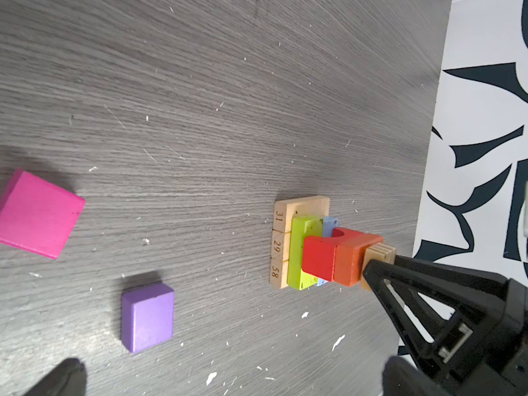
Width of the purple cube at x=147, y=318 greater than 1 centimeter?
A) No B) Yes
B)
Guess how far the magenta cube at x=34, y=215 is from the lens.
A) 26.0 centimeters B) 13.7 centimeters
B)
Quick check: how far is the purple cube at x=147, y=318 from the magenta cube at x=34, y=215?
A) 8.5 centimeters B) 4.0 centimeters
A)
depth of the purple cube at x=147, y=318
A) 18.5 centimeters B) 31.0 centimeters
A)
